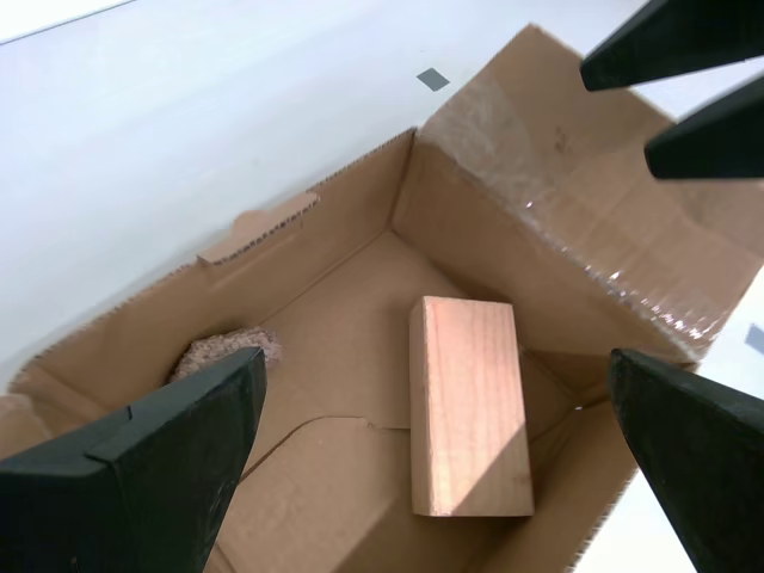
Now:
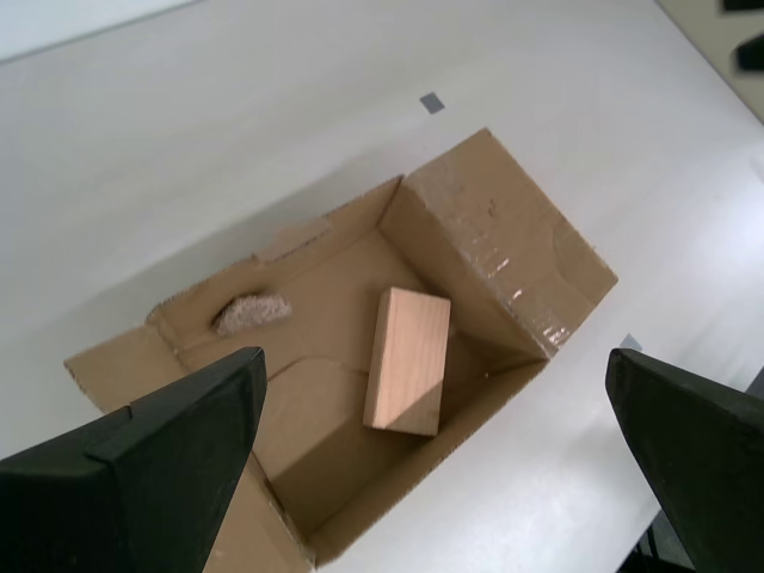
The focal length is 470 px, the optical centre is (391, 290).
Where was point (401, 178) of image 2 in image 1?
[414, 132]
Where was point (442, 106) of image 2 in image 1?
[446, 82]
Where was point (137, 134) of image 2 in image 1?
[55, 151]
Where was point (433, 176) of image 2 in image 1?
[462, 115]
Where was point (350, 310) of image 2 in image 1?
[368, 342]
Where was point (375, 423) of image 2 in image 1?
[434, 508]
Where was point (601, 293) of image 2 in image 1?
out of view
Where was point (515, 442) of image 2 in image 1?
[642, 503]
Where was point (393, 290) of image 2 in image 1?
[427, 300]
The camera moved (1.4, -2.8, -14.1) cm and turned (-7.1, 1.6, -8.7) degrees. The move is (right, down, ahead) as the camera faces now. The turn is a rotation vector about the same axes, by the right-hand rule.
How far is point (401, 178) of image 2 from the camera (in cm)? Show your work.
In image 1: (414, 132)
Lens distortion: small
Corrected for the turn = (414, 132) rotated by (7.1, -1.6, 8.7) degrees = (431, 69)
Disparity in y = 69 - 178 = -109 px
Pixels from centre = 69 - 290 = -221 px
Depth = (focal length · move down - pixels from centre · move ahead) / disparity = (470 · (-2.8) - (-221) · (-14.1)) / (-109) = (-1316 - 3116.1) / (-109) = -4432.1 / (-109) = 40.7 cm
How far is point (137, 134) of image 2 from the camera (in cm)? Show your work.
In image 1: (55, 151)
Lens distortion: small
Corrected for the turn = (55, 151) rotated by (7.1, -1.6, 8.7) degrees = (47, 26)
Disparity in y = 26 - 134 = -108 px
Pixels from centre = 26 - 290 = -264 px
Depth = (focal length · move down - pixels from centre · move ahead) / disparity = (470 · (-2.8) - (-264) · (-14.1)) / (-108) = (-1316 - 3722.4) / (-108) = -5038.4 / (-108) = 46.7 cm
